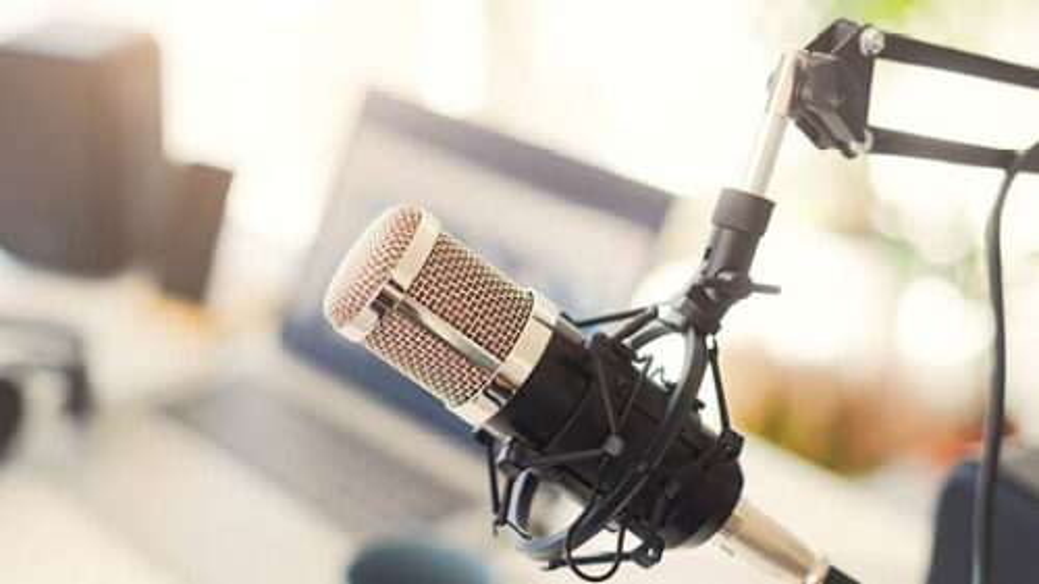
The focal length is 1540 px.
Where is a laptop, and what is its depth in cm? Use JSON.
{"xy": [341, 406], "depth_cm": 123.5}
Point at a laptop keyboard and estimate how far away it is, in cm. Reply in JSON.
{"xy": [318, 458], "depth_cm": 115.3}
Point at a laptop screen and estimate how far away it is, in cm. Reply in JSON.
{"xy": [487, 215], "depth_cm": 121.9}
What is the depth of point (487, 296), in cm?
74.2
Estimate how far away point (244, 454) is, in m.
1.14
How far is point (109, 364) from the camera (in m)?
1.25
